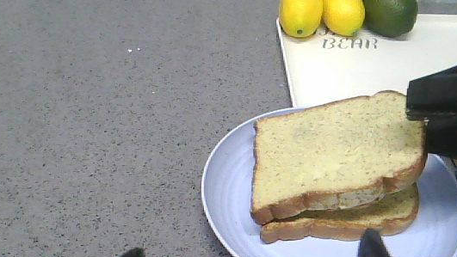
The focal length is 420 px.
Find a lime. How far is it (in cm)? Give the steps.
Location: (389, 14)
Edge pixels: (365, 18), (416, 18)
Size in pixels = 416 - 365 = 51 px
Physical size ~ 6.8 cm
Depth = focal length * physical size / size in pixels = 420 * 6.8 / 51 = 56.0 cm
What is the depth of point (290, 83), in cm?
50.1
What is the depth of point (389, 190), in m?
0.329
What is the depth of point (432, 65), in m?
0.564
